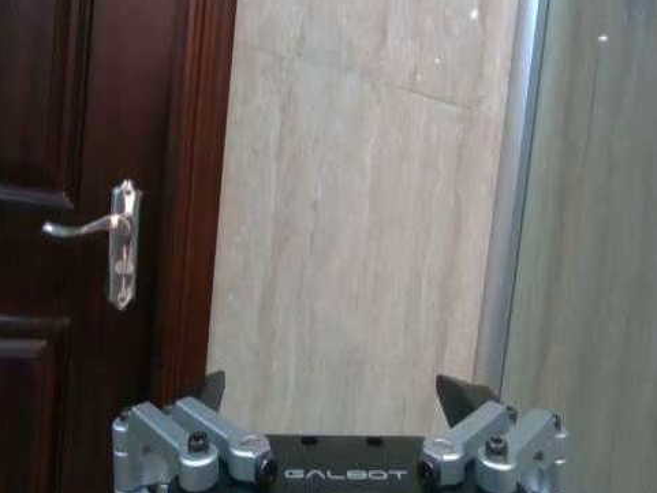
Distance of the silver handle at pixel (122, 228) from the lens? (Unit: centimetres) Approximately 67.7 centimetres.
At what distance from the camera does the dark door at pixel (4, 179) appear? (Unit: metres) Approximately 0.628 metres.
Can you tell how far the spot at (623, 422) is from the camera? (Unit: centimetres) Approximately 105.7 centimetres.
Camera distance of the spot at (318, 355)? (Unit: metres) Approximately 0.735 metres.
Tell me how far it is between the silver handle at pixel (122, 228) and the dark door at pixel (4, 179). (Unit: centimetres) Approximately 17.0 centimetres.
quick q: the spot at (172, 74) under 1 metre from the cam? Yes.
